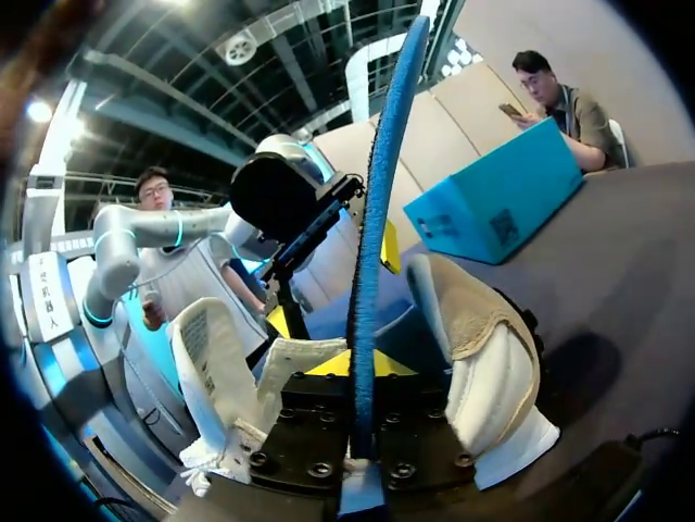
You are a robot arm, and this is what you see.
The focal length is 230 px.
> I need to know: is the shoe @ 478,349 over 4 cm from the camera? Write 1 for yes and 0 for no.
1
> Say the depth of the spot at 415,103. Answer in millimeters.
approximately 1907 mm
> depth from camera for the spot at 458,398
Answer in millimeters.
approximately 66 mm
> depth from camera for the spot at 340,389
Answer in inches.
approximately 2.9 in
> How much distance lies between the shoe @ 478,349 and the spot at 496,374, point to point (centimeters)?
approximately 1.2 cm
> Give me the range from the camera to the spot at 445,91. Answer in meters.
approximately 1.800 m
